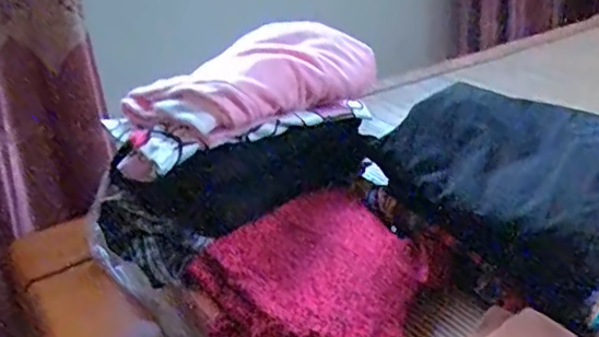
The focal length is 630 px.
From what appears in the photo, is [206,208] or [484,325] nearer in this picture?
[484,325]

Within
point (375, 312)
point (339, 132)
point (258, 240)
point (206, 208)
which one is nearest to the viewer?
point (375, 312)

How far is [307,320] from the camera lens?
0.482 metres

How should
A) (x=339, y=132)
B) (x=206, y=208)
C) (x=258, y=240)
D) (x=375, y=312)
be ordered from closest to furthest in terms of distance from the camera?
(x=375, y=312)
(x=258, y=240)
(x=206, y=208)
(x=339, y=132)

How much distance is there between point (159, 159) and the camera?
595 millimetres

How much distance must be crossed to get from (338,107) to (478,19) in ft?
3.600

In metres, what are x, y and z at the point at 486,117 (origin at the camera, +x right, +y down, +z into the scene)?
(0.189, -0.051, 0.639)

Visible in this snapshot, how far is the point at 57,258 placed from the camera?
0.785m

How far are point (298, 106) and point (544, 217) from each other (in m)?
0.274

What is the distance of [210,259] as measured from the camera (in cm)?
56.0

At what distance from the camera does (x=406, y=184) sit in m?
0.592

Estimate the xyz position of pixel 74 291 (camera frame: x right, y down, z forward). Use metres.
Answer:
(-0.243, 0.133, 0.686)

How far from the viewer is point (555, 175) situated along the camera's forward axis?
21.46 inches

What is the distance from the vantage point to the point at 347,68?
71.0 centimetres

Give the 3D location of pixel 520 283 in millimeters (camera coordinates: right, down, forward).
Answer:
(179, 93, 512)

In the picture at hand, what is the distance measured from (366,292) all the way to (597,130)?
0.266 m

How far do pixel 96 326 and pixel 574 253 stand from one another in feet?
1.687

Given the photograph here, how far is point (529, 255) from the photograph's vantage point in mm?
513

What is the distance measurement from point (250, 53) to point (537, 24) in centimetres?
131.7

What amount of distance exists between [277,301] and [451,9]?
1.300 meters

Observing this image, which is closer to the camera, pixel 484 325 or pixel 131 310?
pixel 484 325

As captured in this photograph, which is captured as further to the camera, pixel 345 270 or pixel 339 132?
pixel 339 132

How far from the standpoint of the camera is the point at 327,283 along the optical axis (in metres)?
0.518
